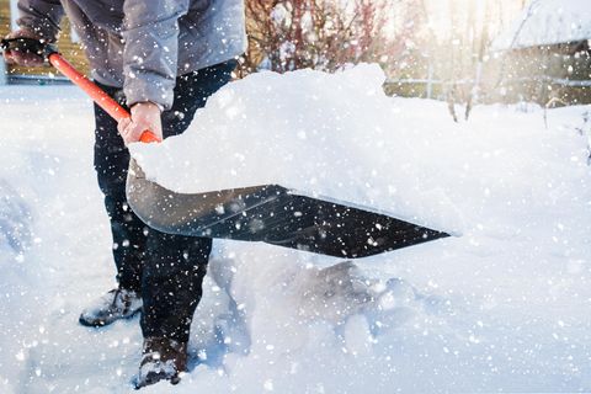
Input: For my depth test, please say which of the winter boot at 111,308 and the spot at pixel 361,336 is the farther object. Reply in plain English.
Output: It's the winter boot at 111,308.
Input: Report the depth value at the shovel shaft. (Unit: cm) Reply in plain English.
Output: Roughly 178 centimeters.
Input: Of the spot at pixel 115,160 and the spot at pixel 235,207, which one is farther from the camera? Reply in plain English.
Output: The spot at pixel 115,160 is more distant.
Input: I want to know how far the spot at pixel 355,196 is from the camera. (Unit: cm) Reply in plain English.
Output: It's 144 centimeters away.
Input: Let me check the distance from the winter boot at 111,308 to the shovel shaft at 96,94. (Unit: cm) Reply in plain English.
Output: Estimated: 65 centimeters.
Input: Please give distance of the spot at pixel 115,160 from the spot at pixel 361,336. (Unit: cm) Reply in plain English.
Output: It's about 86 centimeters.
